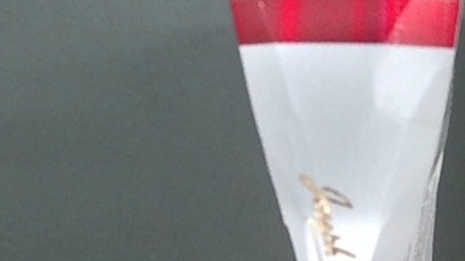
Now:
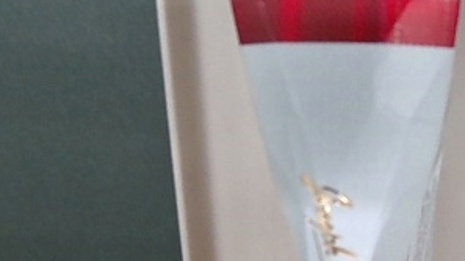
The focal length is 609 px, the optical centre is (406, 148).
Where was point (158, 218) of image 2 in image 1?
out of view
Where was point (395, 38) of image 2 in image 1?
moved
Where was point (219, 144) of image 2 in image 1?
out of view
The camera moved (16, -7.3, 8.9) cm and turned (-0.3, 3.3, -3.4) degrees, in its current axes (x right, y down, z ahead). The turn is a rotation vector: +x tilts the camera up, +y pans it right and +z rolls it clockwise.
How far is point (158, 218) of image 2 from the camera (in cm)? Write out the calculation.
Match in image 1: out of view, so can't triangulate
Estimated depth ≈ 23.9 cm
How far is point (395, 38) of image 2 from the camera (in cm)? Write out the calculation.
Match in image 1: it moved, so can't triangulate
Estimated depth ≈ 11.8 cm
